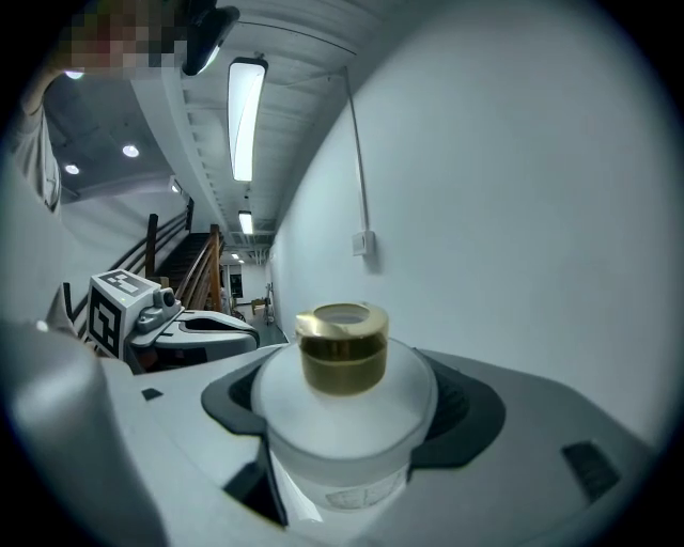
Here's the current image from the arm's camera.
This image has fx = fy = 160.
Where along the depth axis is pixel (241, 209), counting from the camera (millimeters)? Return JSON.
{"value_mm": 2727}
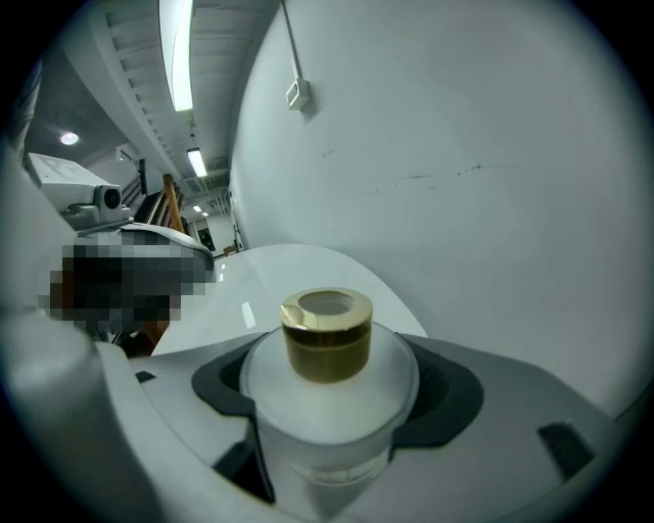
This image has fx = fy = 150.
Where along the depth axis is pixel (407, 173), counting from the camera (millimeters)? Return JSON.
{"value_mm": 268}
